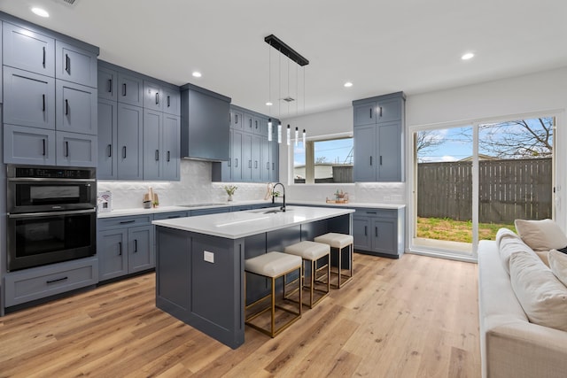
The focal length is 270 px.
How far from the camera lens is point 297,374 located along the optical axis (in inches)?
69.2

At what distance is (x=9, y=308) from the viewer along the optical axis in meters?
2.61

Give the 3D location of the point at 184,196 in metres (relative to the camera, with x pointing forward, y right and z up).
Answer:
(4.84, -1.78, -0.14)

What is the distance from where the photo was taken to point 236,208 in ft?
16.8

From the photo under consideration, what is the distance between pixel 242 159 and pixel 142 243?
2.67 meters

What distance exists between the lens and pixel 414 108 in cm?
482

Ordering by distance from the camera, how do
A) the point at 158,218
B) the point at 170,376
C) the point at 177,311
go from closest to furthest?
the point at 170,376, the point at 177,311, the point at 158,218

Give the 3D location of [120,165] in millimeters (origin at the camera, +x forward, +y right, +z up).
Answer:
(3723, -2250, 331)

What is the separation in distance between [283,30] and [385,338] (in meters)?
3.06

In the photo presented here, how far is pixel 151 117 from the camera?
13.3ft

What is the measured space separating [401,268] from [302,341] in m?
2.45

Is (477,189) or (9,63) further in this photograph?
(477,189)

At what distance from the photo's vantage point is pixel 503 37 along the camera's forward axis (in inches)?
115

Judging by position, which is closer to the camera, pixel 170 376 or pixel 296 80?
pixel 170 376

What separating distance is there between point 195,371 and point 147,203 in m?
2.93

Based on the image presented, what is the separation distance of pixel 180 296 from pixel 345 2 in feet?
9.97

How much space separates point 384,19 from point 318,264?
3001 millimetres

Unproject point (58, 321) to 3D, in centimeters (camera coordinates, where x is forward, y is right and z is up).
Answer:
(244, -204, -121)

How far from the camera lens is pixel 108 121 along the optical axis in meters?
3.56

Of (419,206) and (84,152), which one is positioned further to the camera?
(419,206)

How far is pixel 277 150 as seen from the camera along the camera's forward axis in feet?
22.0

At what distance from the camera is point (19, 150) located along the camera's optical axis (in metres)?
2.63

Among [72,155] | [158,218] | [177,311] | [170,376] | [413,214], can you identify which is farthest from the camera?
[413,214]
